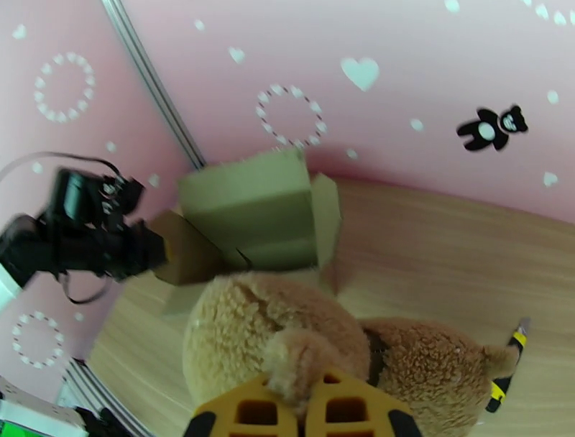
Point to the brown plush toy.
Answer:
(287,338)

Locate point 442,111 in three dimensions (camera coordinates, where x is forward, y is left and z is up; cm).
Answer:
(46.5, -26.0, 20.5)

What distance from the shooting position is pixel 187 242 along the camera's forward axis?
20.00 inches

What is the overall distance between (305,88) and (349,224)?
29.5 cm

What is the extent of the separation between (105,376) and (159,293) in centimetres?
26.4

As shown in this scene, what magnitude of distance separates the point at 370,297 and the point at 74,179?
49.2 cm

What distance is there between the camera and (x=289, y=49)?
50.2cm

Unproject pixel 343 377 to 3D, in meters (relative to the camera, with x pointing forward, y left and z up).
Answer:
(0.077, -0.013, -0.043)

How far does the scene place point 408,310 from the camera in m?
0.481

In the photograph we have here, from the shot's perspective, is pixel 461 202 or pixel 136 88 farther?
pixel 136 88

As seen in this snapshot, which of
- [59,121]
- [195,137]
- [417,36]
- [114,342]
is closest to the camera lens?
[417,36]

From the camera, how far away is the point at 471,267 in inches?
19.21

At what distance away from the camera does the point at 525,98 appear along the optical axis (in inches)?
13.71

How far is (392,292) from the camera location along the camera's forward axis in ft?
1.667

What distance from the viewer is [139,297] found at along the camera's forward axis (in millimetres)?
650

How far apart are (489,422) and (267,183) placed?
0.544 meters

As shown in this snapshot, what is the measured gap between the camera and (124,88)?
625mm

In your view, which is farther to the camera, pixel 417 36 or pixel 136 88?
pixel 136 88
